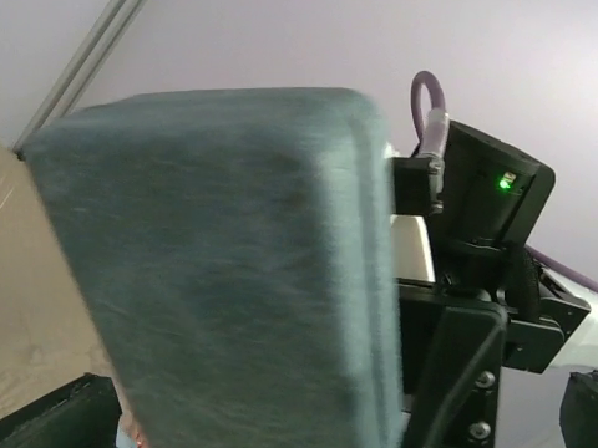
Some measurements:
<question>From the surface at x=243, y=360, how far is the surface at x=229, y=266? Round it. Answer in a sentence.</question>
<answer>The straight-line distance between the surface at x=243, y=360 and the surface at x=229, y=266 is 2 cm.</answer>
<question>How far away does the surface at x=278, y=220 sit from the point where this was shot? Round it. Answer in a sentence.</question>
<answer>The surface at x=278, y=220 appears at a camera distance of 8 cm.</answer>
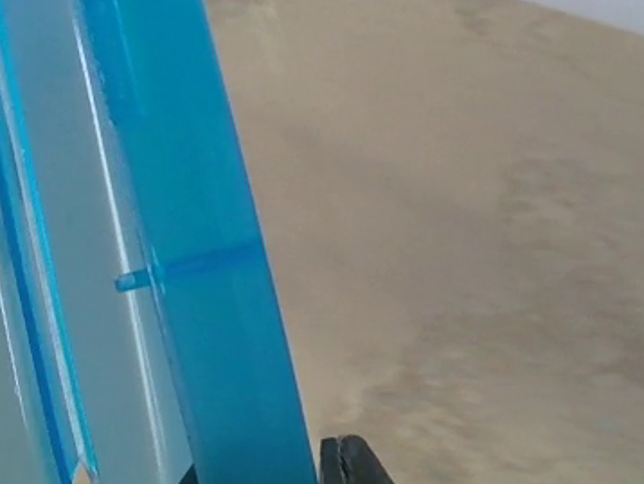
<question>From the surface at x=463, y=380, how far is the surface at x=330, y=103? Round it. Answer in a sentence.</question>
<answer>The straight-line distance between the surface at x=463, y=380 and the surface at x=330, y=103 is 27 cm.</answer>
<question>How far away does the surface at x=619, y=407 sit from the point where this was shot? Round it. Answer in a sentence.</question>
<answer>The surface at x=619, y=407 appears at a camera distance of 38 cm.</answer>
